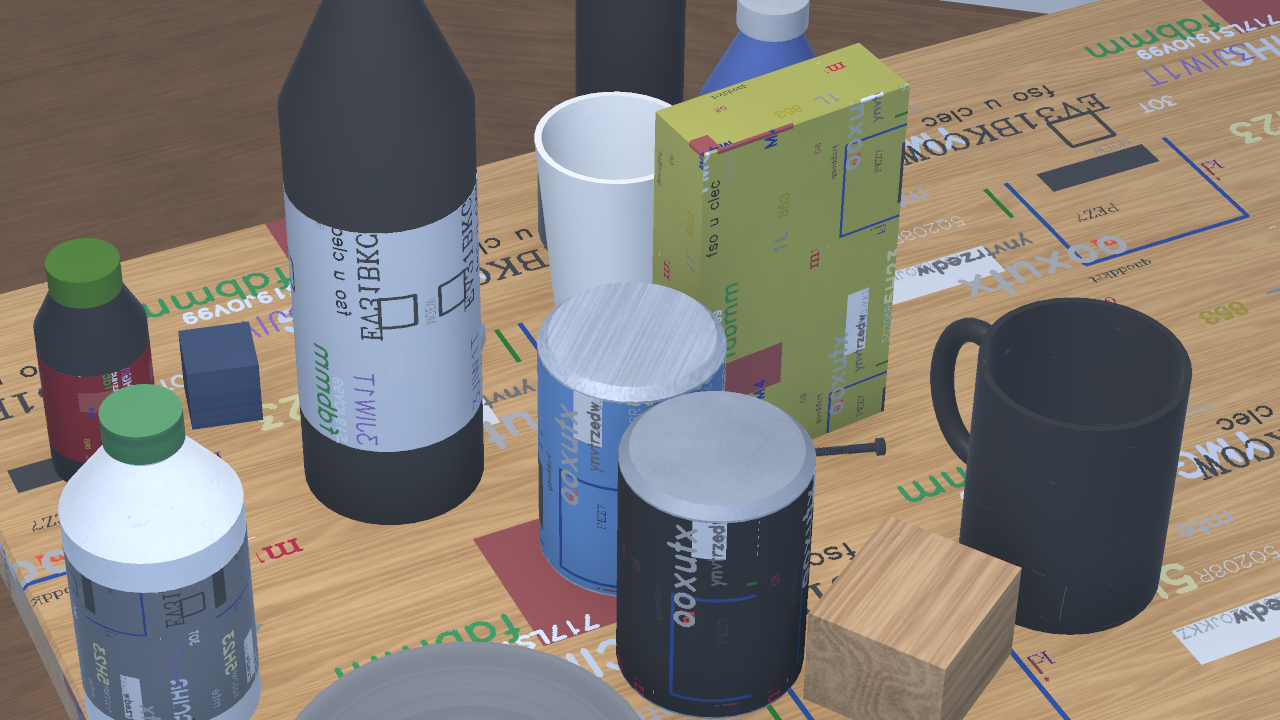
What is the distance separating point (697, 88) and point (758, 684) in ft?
3.706

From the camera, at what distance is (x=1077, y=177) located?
1483 mm

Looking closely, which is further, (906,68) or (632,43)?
(906,68)

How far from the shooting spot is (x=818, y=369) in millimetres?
1305

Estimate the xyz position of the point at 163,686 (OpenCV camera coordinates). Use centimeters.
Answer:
(-17.8, 12.2, 115.7)

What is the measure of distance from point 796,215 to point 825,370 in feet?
0.296

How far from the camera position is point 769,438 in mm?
1160

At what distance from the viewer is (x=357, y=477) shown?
50.02 inches

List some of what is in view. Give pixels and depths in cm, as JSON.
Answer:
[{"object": "can", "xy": [713, 553], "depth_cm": 114.0}, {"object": "bottle", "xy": [86, 346], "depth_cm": 125.3}]

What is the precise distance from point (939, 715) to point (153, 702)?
0.296m

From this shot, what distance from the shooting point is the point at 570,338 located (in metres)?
1.206

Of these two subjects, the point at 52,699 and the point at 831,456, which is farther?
the point at 52,699

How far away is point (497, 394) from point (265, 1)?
1896 mm

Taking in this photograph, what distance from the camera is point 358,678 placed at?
1186 mm

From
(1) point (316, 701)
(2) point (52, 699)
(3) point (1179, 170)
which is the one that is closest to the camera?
(1) point (316, 701)

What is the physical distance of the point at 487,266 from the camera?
142.3 centimetres

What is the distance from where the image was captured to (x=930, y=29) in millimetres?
2197

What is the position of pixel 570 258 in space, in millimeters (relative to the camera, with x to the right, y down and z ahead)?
(-30, -43, 1320)
